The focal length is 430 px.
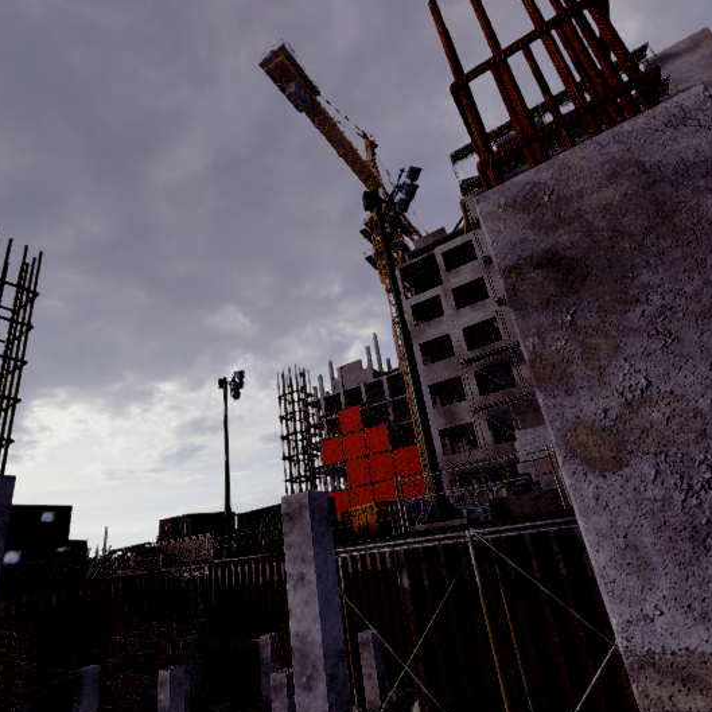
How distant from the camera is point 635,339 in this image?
3.49 feet

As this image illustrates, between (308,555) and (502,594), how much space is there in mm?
4828

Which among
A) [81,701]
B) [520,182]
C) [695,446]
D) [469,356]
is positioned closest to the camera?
[695,446]

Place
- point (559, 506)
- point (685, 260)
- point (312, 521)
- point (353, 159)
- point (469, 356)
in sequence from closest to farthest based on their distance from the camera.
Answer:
point (685, 260)
point (312, 521)
point (559, 506)
point (469, 356)
point (353, 159)

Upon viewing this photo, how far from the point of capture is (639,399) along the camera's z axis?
1023 mm

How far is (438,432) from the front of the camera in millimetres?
35900

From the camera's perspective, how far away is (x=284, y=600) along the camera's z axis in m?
20.9

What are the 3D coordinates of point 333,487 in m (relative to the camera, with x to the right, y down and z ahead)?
(-3.67, 20.74, 66.83)

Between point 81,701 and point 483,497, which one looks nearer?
point 81,701

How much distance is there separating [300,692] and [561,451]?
23.9 feet

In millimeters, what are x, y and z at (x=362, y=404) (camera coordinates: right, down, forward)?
(945, 7682, 67096)

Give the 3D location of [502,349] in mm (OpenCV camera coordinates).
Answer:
(11336, -453, 34012)

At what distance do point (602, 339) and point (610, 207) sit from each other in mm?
368

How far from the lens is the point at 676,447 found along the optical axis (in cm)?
96

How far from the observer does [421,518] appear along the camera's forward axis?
99.4ft

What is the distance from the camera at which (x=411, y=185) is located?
14326 millimetres

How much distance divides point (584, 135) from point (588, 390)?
43.9m

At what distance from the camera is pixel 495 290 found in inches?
1454

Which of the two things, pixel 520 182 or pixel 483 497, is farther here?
pixel 483 497

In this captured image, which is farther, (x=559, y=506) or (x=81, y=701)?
(x=81, y=701)

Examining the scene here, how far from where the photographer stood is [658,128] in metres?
1.18

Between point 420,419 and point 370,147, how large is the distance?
63709 mm

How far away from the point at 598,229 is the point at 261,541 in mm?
26522
